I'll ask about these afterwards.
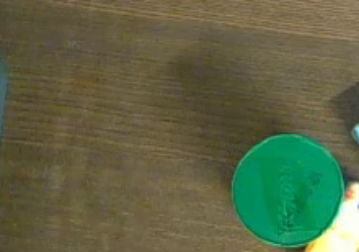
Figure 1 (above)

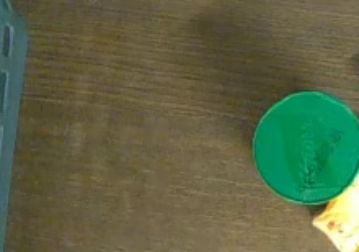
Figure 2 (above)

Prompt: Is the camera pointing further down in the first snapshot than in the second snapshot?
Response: No.

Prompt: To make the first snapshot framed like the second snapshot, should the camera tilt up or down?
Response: Down.

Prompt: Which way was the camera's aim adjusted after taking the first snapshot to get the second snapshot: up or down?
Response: Down.

